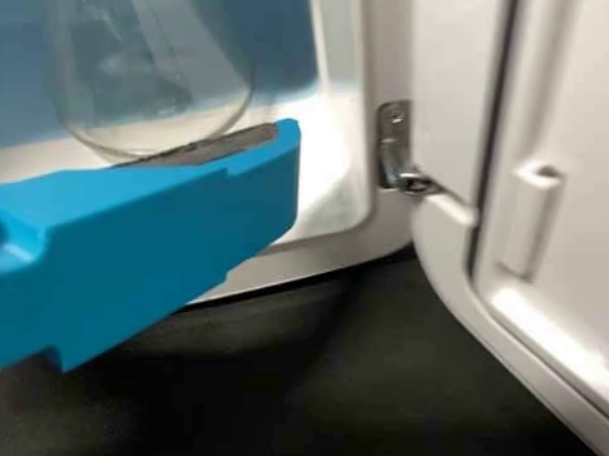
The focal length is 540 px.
Using depth, how far is pixel x=321, y=73 from pixel x=431, y=90? (Unit: millimeters) Taking depth into account, pixel x=321, y=73 and pixel x=431, y=90 are 102 millimeters apart.
Using depth, how far is pixel x=33, y=395 from pixel x=514, y=110? (Unit: millimeters) Taking depth into account, pixel x=33, y=395 and pixel x=514, y=110 are 185 millimeters apart.
Using depth, how far is pixel x=564, y=254 from pixel x=475, y=261? (Unit: millimeters) Taking depth into account, pixel x=564, y=254 and pixel x=475, y=261 are 31 millimeters apart.
Okay, pixel x=564, y=254 versus pixel x=321, y=73: which one's closer to the camera? Pixel x=564, y=254 and pixel x=321, y=73 differ in depth, and the closer of them is pixel x=564, y=254.
i need the depth for pixel x=475, y=261
(Unit: millimeters) The distance between the lens and pixel x=475, y=261 is 162 millimeters.
From this vantage point, how far off is pixel x=473, y=99? (Unit: millimeters) From the viewpoint of this photo, pixel x=473, y=99 is 130 millimeters away.
